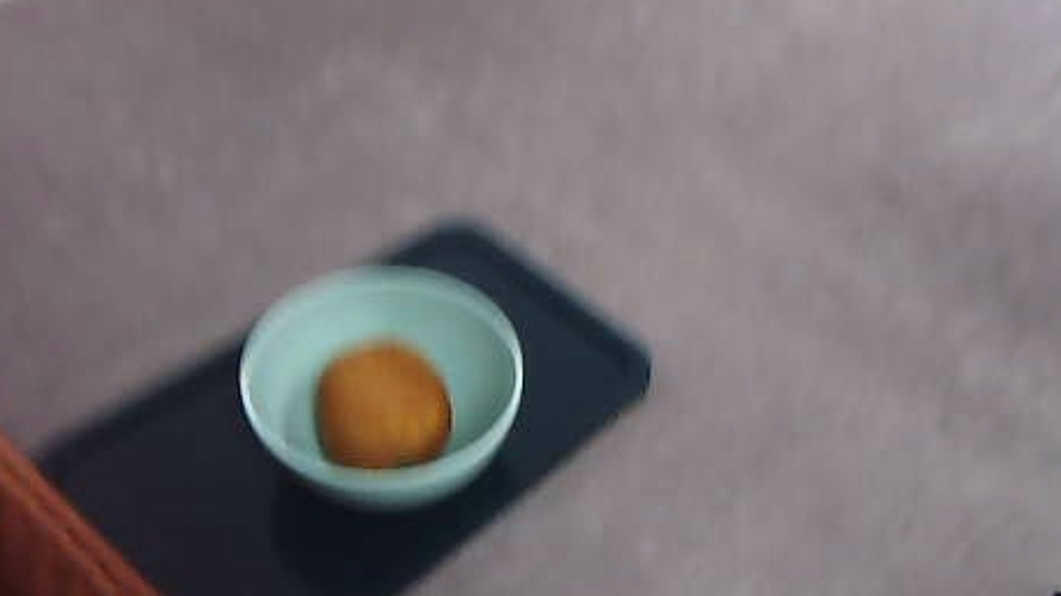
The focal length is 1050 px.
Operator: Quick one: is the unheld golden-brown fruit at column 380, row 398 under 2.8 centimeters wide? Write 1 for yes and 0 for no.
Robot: 0
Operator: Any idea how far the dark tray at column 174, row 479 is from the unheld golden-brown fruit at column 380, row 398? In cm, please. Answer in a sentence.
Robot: The segment joining the dark tray at column 174, row 479 and the unheld golden-brown fruit at column 380, row 398 has a length of 10.5 centimeters.
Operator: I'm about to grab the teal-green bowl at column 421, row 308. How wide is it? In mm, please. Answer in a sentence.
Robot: The span of the teal-green bowl at column 421, row 308 from edge to edge is 121 millimeters.
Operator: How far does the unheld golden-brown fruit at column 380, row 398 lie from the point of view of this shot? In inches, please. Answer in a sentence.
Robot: In camera coordinates, the unheld golden-brown fruit at column 380, row 398 has a depth of 18.4 inches.
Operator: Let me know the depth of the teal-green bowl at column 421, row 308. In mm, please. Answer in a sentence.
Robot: The distance from the camera to the teal-green bowl at column 421, row 308 is 517 millimeters.
